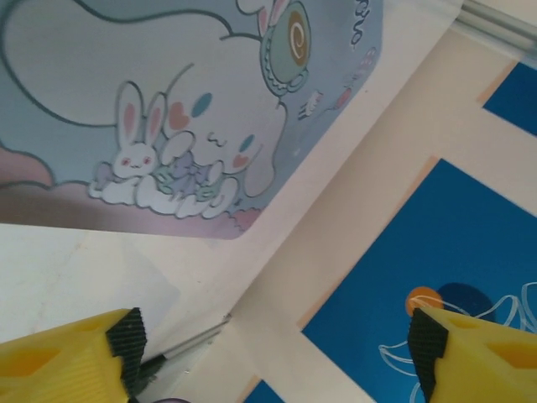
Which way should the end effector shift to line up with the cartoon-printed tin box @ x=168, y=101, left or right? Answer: Left
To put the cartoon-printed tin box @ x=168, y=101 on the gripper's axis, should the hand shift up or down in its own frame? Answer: Up
